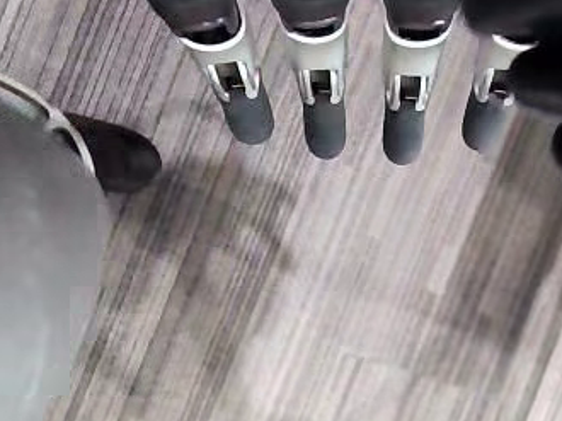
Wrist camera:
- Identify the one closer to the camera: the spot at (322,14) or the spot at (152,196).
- the spot at (322,14)
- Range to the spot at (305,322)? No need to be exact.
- approx. 643 millimetres
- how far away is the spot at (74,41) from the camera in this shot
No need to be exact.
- approx. 580 millimetres
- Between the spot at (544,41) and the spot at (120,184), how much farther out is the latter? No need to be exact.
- approx. 492 millimetres
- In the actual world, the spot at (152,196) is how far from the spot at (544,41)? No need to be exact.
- approx. 564 millimetres
